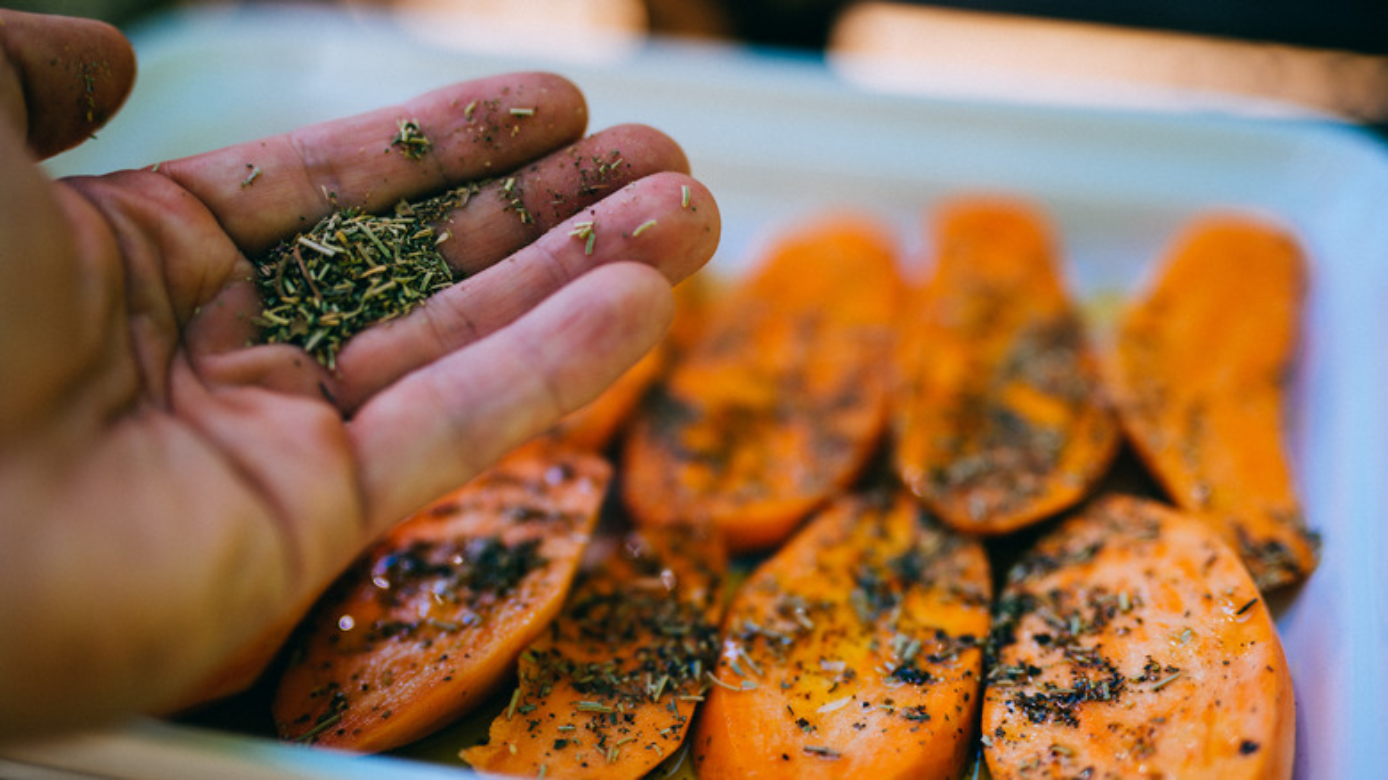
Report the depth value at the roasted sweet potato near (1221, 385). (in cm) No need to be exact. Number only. 33
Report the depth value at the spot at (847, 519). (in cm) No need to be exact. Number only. 31
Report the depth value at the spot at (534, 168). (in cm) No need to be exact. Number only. 27
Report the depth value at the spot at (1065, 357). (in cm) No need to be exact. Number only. 34
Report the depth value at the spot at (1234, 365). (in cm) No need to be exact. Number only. 33
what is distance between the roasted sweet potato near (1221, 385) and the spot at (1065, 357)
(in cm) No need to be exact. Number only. 4
